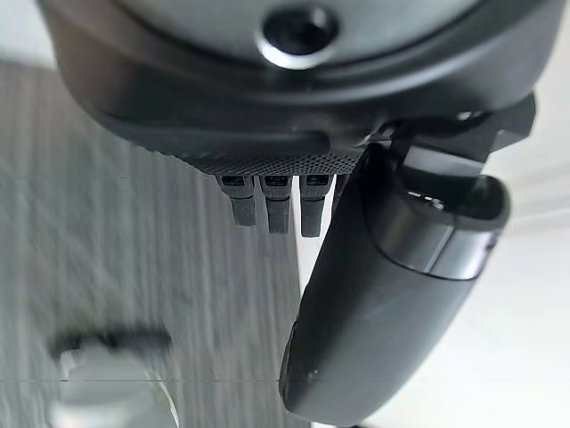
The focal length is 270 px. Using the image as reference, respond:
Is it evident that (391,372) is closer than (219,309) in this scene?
Yes

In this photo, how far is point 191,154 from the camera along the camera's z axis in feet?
0.227

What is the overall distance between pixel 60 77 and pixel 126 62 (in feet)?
2.170

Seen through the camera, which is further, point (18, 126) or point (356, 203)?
point (18, 126)

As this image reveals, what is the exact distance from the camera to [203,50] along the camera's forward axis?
0.144 ft

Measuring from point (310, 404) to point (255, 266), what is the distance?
586mm

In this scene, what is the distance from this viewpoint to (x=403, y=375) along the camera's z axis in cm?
7.8

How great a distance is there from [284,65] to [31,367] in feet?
2.025

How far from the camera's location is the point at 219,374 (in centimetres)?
58.3

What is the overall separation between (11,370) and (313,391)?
0.578m

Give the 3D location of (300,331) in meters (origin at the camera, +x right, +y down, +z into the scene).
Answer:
(0.001, 0.034, 0.086)

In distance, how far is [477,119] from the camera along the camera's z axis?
0.054m

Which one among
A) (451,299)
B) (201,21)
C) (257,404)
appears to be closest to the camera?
(201,21)

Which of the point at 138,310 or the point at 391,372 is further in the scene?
the point at 138,310

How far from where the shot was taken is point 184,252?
0.578 meters

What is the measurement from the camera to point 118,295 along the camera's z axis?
502mm

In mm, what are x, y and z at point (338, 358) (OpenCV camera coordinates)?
(12, 38, 77)

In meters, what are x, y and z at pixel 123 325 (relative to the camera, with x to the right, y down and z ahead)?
(-0.321, 0.184, 0.498)

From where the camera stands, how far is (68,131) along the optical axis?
497mm

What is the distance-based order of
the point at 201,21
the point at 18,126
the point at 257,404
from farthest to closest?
the point at 257,404 → the point at 18,126 → the point at 201,21

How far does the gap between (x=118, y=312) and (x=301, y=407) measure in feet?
1.745

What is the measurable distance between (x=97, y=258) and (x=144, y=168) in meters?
0.195

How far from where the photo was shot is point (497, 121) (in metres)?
0.054
